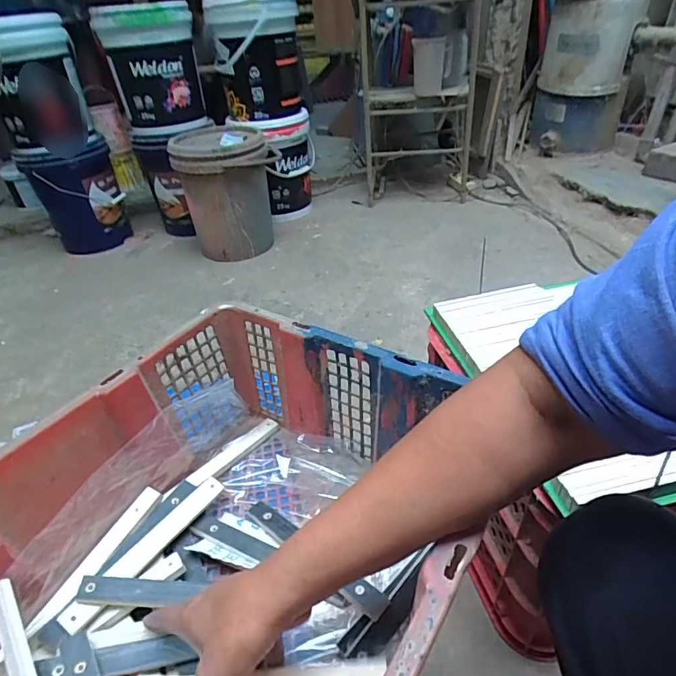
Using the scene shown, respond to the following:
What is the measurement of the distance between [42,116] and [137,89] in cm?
29.4

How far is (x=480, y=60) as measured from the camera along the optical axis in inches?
80.28

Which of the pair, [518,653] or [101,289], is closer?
[518,653]

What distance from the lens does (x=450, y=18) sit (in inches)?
72.49

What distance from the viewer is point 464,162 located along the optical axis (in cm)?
195.3

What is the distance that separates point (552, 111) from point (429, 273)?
1.153 meters

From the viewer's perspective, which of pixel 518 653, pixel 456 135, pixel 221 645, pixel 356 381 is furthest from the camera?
pixel 456 135

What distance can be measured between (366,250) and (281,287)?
34.9cm

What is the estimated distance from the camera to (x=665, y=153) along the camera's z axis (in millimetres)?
1783

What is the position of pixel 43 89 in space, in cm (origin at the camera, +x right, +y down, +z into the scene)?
(-86.8, -73.1, 139.2)

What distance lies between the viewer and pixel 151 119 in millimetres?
1509

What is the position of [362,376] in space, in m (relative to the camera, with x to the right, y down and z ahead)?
(0.024, 0.039, 0.459)

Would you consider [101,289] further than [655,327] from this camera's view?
Yes

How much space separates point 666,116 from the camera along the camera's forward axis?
1.985m

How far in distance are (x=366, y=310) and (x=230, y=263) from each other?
526 millimetres

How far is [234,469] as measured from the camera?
1.760 feet

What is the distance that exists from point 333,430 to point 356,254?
1131 millimetres

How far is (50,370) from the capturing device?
118.4 centimetres

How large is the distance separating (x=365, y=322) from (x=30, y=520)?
3.047 feet

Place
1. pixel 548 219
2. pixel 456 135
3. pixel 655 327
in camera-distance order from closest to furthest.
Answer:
pixel 655 327, pixel 548 219, pixel 456 135

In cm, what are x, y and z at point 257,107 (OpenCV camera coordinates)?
(-26.3, -75.2, 154.2)

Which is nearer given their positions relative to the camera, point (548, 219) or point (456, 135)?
point (548, 219)

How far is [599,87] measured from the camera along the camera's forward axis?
6.369ft
